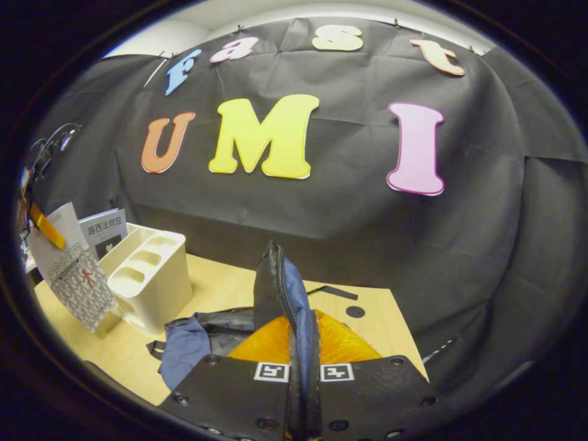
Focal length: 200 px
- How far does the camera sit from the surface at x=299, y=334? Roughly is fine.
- I'd say 10 cm.
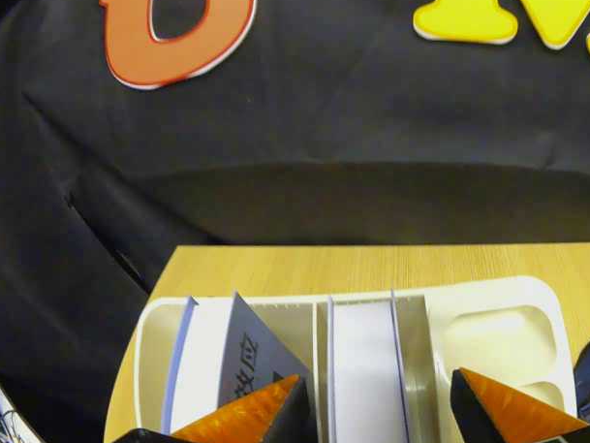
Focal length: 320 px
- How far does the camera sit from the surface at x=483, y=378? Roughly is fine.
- I'd say 10 cm.
